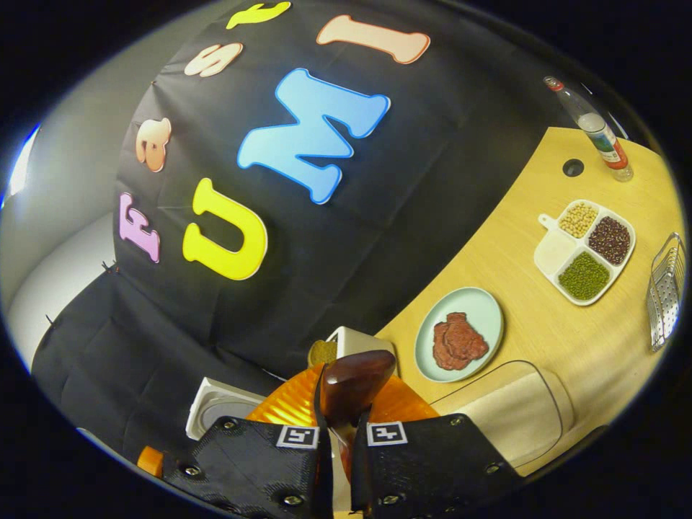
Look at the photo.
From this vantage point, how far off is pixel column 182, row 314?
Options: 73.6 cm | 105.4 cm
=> 73.6 cm
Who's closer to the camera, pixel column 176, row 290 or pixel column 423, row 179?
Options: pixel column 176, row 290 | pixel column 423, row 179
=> pixel column 423, row 179
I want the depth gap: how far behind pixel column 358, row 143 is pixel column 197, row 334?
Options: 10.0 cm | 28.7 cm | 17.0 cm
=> 28.7 cm
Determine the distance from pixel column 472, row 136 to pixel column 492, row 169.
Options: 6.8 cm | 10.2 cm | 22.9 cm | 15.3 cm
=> 10.2 cm
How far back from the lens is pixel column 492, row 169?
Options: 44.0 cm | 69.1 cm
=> 44.0 cm
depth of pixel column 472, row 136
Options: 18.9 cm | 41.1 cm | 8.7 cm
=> 41.1 cm
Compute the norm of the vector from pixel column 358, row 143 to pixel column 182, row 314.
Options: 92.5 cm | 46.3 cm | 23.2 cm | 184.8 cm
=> 92.5 cm
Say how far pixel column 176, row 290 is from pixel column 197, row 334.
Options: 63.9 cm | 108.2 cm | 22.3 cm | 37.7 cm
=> 22.3 cm
